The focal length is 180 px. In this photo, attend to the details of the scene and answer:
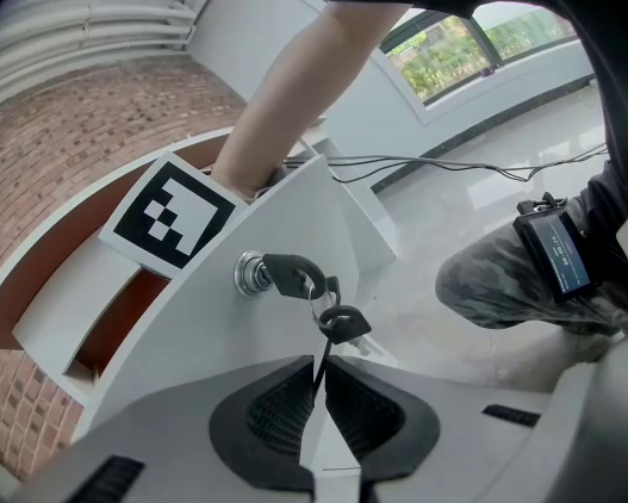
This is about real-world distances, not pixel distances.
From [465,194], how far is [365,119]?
1094 millimetres

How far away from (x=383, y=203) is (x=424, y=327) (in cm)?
123.8

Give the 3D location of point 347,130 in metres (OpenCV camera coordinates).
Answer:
(0.298, -1.118, 1.478)

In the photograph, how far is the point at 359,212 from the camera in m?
0.784

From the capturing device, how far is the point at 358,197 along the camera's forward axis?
1.055 m

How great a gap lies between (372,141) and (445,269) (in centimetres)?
158.0

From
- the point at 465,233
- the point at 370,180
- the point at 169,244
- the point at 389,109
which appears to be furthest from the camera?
the point at 370,180

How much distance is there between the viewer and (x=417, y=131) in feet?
4.248

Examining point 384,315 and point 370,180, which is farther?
point 370,180

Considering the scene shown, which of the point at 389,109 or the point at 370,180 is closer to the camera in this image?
the point at 389,109

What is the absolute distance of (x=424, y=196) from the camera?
1.098 metres

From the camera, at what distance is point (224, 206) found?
12.1cm

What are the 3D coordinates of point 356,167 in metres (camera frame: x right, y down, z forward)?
(0.408, -0.817, 1.632)

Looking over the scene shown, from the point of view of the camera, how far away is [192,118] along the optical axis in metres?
1.017

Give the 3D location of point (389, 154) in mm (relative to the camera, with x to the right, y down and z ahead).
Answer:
(681, -904, 1480)

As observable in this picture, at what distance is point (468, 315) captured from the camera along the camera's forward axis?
0.835 ft

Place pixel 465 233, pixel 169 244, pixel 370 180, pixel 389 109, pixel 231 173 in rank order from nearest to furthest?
1. pixel 169 244
2. pixel 231 173
3. pixel 465 233
4. pixel 389 109
5. pixel 370 180

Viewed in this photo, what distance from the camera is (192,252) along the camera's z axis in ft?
0.345

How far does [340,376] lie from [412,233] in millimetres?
999

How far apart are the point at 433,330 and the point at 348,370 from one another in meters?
0.564

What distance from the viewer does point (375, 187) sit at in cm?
179.0

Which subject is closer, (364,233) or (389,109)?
(364,233)

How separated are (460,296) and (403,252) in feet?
2.078
